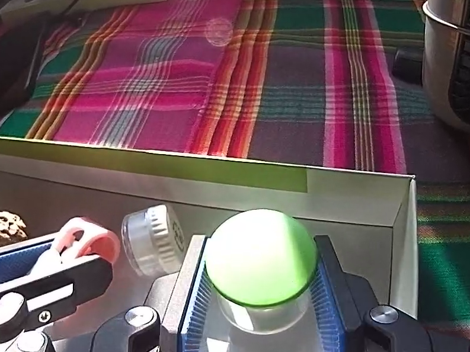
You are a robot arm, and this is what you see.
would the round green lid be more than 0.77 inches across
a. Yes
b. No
a.
